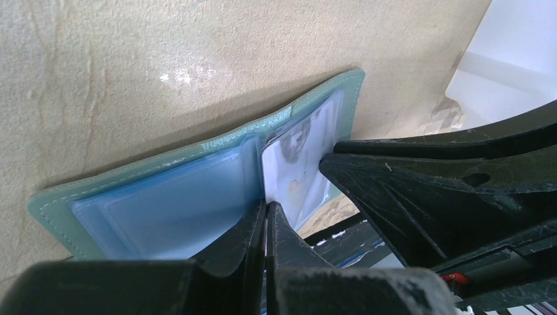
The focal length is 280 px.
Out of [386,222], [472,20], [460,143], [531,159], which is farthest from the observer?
[472,20]

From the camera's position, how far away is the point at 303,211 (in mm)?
185

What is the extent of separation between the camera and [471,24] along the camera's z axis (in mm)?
211

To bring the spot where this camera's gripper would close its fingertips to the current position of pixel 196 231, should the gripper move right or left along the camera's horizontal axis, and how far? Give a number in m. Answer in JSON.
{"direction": "left", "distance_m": 0.033}

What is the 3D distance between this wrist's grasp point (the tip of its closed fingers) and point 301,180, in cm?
2.6

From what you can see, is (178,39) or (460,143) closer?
(178,39)

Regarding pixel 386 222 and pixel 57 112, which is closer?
pixel 57 112

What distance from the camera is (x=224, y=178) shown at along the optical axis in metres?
0.127

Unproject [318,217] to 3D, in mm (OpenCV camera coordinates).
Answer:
(29, 47, 231)

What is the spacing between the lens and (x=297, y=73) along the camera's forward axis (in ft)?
0.445

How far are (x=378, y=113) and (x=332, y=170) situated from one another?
6.5 cm

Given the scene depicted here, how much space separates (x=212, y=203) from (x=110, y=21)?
8.0 centimetres

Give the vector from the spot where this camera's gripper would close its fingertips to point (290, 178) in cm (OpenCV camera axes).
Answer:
(1.2, -1.4, 0.5)

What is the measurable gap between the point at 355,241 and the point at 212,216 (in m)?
0.211

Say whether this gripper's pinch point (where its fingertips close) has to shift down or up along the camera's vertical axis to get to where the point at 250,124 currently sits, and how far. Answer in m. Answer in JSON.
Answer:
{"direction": "up", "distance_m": 0.040}

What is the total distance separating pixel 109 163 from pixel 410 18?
0.174 m

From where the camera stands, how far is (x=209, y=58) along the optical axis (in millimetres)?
106

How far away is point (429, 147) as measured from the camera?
142 mm

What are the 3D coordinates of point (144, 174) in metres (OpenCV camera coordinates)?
(-0.053, 0.005, 0.108)

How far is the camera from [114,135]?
0.100 meters

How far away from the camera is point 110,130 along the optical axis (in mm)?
98

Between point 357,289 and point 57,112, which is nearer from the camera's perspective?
point 357,289

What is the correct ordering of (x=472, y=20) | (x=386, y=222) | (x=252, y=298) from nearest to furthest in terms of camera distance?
1. (x=252, y=298)
2. (x=386, y=222)
3. (x=472, y=20)

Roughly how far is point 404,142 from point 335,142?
0.040 meters

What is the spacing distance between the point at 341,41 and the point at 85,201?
13.1 cm

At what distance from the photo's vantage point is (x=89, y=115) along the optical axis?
92 mm

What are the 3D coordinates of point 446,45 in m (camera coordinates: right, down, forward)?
(0.121, -0.084, 0.206)
